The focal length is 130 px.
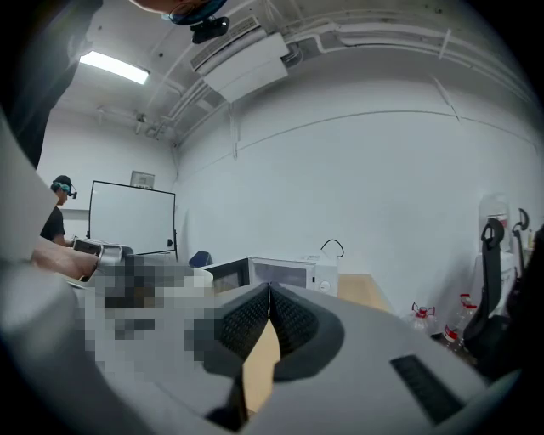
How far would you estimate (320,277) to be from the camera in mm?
423

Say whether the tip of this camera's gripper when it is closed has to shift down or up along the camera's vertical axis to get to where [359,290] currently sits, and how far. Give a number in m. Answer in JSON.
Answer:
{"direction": "down", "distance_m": 0.355}

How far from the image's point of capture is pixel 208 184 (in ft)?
5.310

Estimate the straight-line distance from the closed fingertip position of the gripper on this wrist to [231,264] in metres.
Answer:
0.468

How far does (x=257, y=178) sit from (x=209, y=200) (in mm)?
773

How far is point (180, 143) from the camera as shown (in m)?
2.115

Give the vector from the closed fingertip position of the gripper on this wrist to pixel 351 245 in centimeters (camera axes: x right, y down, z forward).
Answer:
(58.9, 14.5, 73.8)

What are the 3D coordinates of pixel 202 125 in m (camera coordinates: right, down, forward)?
(-1.224, -1.640, 1.814)

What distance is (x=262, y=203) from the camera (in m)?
1.208

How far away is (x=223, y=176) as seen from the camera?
58.63 inches

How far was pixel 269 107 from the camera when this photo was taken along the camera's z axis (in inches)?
48.86

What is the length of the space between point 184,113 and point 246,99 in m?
1.042

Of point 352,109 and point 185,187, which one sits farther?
point 185,187

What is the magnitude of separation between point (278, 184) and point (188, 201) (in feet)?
5.220

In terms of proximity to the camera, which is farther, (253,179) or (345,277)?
(253,179)

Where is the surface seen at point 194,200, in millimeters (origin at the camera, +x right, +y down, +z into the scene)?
(-1188, -275, 1777)

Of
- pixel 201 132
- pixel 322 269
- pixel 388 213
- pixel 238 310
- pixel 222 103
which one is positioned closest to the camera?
pixel 238 310

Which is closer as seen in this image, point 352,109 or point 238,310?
point 238,310

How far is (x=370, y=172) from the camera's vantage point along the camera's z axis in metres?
0.796

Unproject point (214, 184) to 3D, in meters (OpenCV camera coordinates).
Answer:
(-0.745, -0.432, 1.557)

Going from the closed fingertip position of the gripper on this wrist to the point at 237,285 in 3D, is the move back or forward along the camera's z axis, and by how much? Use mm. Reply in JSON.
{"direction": "forward", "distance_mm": 443}

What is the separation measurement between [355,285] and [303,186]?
2.663 feet

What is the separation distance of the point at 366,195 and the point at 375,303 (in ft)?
2.324

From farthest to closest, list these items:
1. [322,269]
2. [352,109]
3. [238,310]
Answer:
[352,109]
[322,269]
[238,310]

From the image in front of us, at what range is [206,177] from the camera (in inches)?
65.43

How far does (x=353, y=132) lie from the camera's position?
848 mm

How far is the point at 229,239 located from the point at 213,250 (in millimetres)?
339
